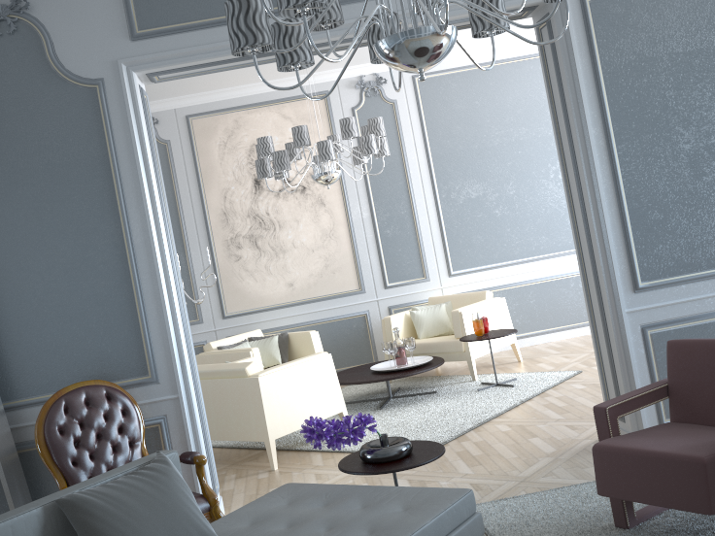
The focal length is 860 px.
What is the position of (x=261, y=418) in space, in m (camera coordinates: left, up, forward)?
(0.56, -0.87, 5.02)

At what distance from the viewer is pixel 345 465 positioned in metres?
3.29

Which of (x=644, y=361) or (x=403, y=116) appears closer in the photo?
(x=644, y=361)

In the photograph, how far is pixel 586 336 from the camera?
7865 mm

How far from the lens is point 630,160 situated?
4.17 meters

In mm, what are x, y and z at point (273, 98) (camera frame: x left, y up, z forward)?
(750, 1514, 7620)

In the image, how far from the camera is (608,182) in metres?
4.17

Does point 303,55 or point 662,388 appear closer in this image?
point 303,55

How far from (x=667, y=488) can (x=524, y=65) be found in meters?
5.58

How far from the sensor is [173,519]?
2448 millimetres

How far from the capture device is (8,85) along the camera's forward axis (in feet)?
12.7

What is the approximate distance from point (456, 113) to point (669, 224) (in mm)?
3821

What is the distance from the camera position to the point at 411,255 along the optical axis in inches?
306

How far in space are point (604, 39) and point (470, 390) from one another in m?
2.91

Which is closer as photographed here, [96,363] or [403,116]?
[96,363]

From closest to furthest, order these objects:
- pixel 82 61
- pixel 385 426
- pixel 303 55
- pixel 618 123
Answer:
pixel 303 55
pixel 82 61
pixel 618 123
pixel 385 426

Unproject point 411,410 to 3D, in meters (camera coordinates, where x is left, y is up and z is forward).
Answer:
(-0.36, -0.97, 5.95)

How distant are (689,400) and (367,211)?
4636 millimetres

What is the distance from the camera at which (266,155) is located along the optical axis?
6.03 meters

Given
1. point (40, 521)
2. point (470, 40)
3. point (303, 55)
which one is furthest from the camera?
point (470, 40)

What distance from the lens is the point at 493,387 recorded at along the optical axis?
623cm

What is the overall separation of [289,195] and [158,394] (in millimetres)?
3887

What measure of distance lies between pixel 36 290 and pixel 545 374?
12.6 ft
